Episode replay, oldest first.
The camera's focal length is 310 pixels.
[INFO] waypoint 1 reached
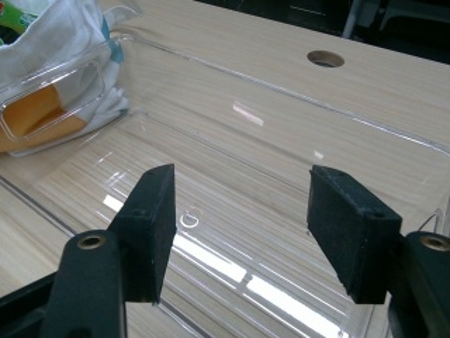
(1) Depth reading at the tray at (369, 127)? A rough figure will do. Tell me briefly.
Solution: Roughly 312 millimetres from the viewpoint.
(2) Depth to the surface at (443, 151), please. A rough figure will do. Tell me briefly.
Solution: Maybe 292 millimetres.
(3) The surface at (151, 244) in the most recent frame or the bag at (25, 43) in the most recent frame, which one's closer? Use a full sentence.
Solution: The surface at (151, 244) in the most recent frame is nearer the lens.
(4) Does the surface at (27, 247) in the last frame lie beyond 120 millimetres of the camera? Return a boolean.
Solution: true
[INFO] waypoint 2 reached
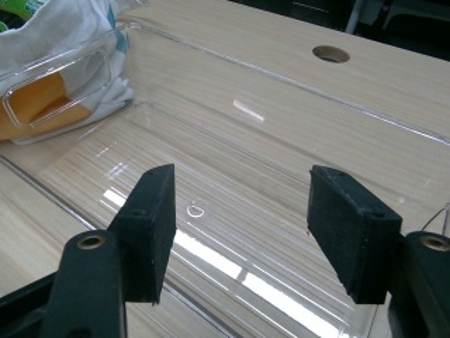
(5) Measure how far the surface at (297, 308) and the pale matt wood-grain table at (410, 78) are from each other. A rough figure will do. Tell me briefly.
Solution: Somewhere around 336 millimetres.
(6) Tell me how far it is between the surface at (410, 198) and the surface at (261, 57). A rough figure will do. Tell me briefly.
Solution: 244 millimetres
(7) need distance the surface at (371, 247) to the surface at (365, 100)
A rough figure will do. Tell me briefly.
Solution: My estimate is 306 millimetres.
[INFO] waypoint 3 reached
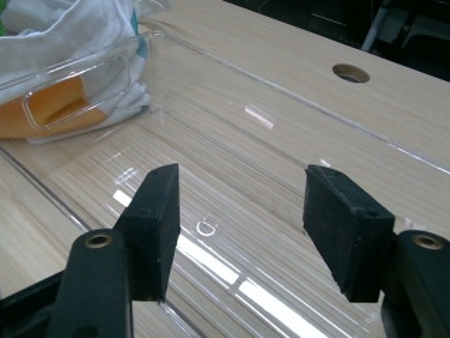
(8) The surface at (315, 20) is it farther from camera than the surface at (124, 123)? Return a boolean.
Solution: true
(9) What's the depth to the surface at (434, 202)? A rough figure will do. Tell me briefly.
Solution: About 263 millimetres.
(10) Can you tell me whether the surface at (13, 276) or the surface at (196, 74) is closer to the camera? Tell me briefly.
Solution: The surface at (13, 276) is nearer the lens.
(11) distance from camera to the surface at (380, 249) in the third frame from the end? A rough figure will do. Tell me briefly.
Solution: I'd say 73 millimetres.
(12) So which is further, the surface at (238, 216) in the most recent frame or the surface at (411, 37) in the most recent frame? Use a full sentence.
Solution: It would be the surface at (411, 37) in the most recent frame.
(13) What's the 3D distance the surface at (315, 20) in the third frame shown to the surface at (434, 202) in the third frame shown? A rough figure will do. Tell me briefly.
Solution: approx 2028 millimetres
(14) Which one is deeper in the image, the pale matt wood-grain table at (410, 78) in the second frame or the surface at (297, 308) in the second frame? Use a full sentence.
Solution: The pale matt wood-grain table at (410, 78) in the second frame is deeper.
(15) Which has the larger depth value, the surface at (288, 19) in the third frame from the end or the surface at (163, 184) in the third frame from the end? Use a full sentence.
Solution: The more distant is the surface at (288, 19) in the third frame from the end.
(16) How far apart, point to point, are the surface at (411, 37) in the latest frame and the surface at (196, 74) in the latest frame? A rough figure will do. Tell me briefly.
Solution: It comes to 1004 millimetres.
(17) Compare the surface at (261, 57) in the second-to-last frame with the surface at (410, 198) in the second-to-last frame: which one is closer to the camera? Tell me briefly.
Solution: The surface at (410, 198) in the second-to-last frame is nearer.
